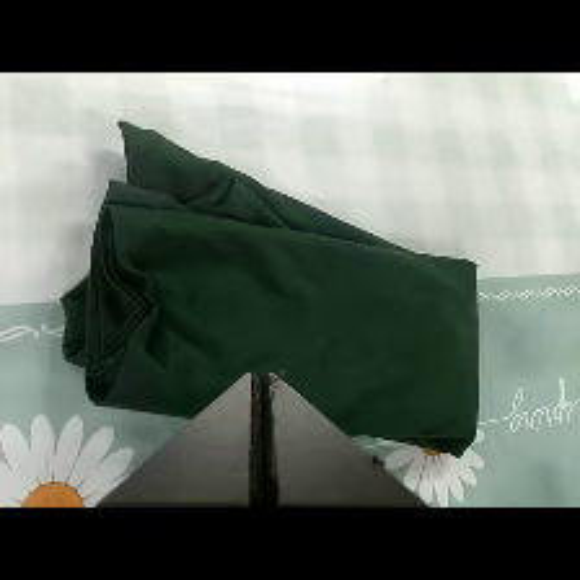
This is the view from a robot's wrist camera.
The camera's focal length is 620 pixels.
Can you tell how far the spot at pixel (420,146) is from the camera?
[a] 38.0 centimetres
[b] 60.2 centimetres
b
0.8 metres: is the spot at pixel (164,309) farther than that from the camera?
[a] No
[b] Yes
a
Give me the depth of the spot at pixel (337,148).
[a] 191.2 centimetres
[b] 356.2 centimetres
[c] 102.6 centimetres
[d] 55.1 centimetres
d
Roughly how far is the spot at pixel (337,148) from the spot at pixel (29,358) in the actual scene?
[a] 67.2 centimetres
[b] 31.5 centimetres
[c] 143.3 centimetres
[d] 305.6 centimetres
b
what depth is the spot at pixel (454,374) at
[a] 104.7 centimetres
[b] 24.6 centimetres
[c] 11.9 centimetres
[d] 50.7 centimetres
d
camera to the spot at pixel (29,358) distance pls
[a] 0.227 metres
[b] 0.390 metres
b
